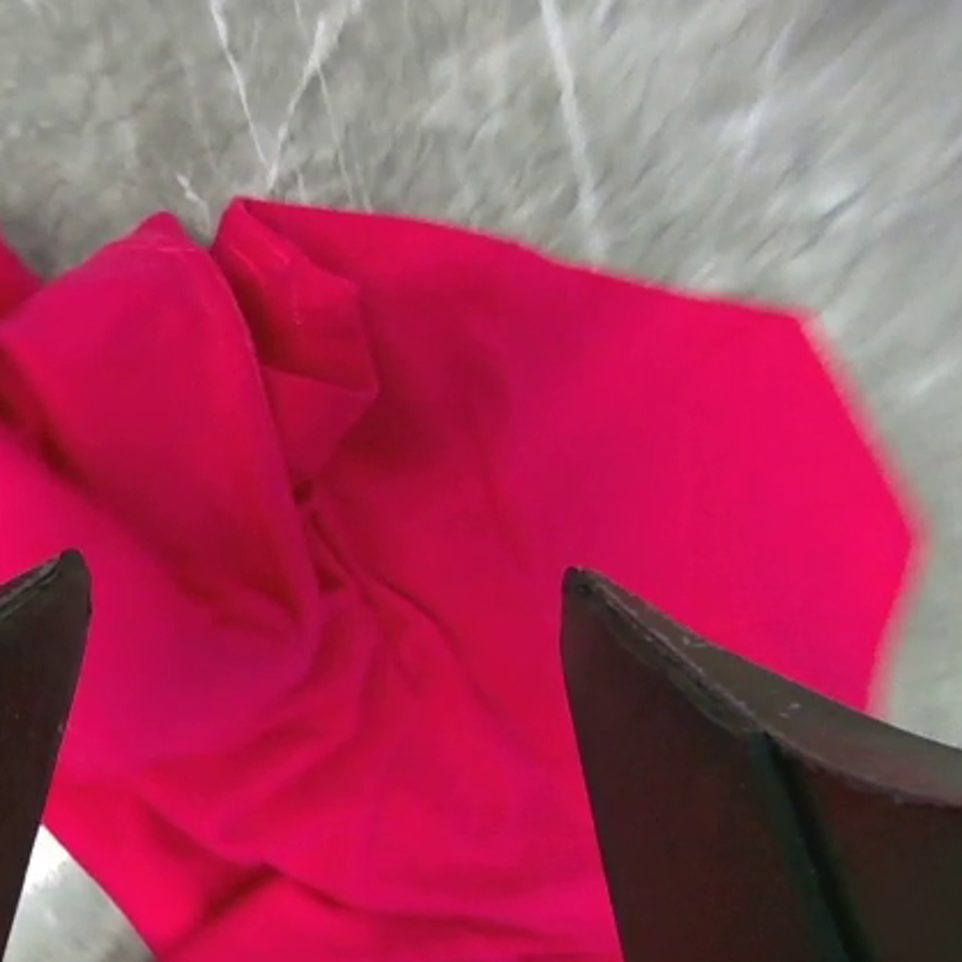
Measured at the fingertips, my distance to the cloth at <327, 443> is 11cm.
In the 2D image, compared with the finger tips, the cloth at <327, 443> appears higher.
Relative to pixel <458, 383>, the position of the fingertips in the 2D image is lower.
